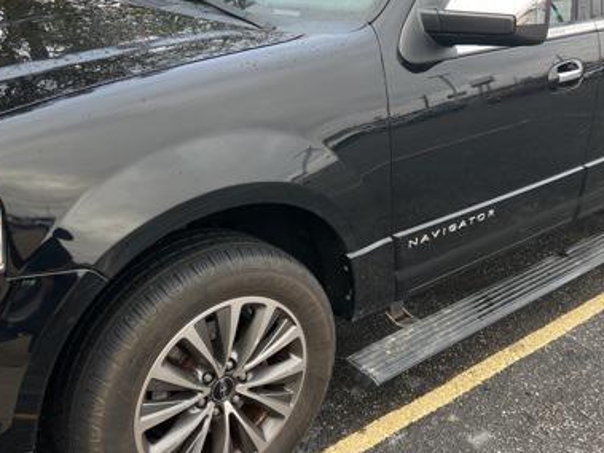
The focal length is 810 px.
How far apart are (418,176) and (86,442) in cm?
128

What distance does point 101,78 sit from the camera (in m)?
2.06

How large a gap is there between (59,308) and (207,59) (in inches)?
30.5

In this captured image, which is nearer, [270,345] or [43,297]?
[43,297]

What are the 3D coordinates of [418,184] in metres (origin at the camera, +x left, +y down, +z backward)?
(-0.38, -0.14, -2.62)

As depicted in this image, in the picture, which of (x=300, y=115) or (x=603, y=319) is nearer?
(x=300, y=115)

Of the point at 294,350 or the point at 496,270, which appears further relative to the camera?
the point at 496,270

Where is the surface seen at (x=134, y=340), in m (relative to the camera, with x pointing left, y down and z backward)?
(0.42, 0.29, -2.04)

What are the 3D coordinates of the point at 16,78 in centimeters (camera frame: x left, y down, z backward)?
(71, -37, -205)

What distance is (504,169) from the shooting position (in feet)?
9.54

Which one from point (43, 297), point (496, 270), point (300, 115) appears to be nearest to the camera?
point (43, 297)

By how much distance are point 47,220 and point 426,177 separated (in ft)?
4.16

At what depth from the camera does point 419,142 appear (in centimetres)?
256

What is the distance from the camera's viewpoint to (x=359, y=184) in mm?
2424

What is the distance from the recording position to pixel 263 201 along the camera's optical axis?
7.23 ft

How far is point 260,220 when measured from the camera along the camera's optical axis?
2.46 metres

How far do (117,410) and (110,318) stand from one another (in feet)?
0.80

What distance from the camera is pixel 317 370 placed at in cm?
255

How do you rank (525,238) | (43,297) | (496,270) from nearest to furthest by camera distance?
(43,297) → (525,238) → (496,270)

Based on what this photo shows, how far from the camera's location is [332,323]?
8.29 ft

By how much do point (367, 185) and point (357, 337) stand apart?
115 centimetres

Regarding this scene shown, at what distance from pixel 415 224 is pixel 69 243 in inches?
48.2

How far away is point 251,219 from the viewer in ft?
7.98
